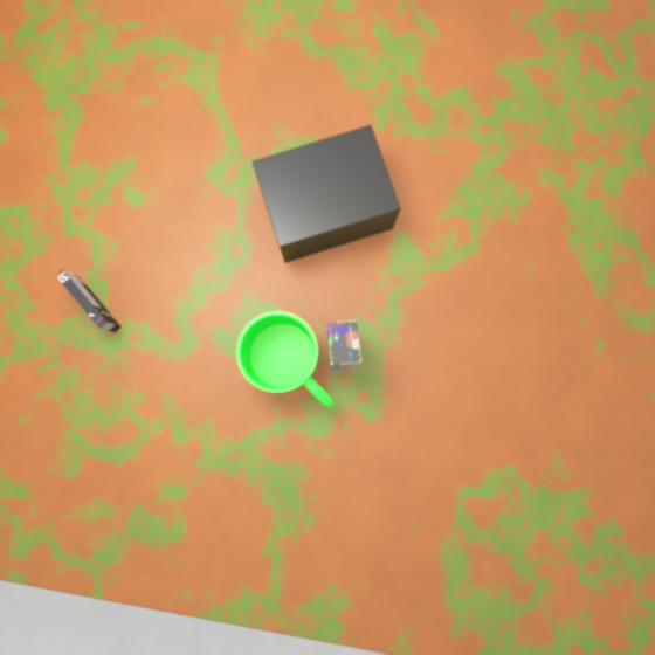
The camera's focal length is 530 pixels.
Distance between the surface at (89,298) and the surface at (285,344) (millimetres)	213 mm
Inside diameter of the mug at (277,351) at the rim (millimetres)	74 mm
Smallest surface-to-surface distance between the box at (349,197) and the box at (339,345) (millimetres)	91 mm
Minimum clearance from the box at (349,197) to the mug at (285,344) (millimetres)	65 mm
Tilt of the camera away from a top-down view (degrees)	7 degrees
